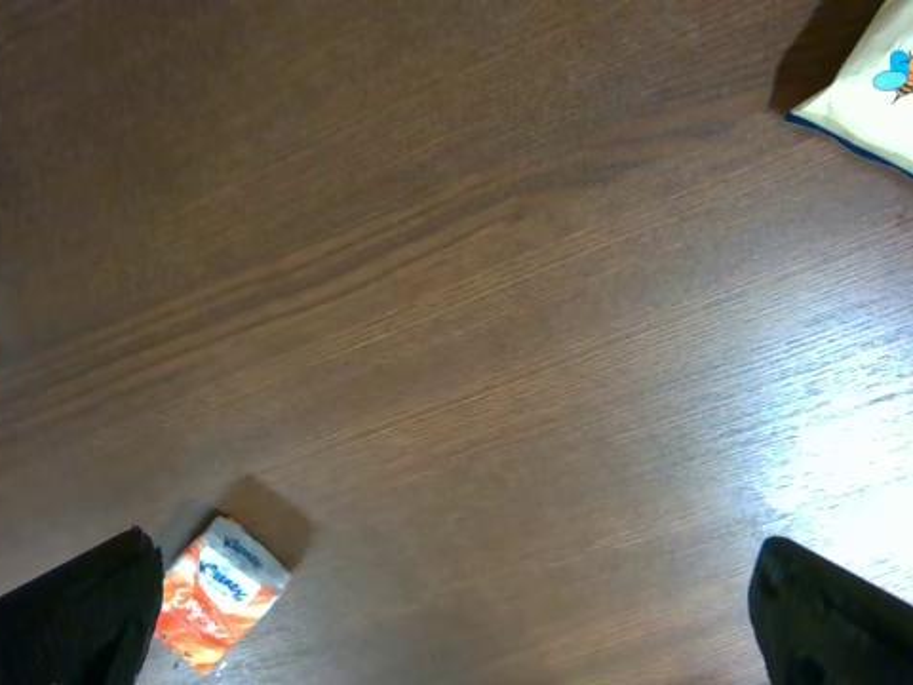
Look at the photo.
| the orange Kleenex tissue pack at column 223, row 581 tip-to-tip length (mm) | 80 |
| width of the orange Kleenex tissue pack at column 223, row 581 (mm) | 56 |
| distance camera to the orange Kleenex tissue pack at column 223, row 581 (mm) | 334 |
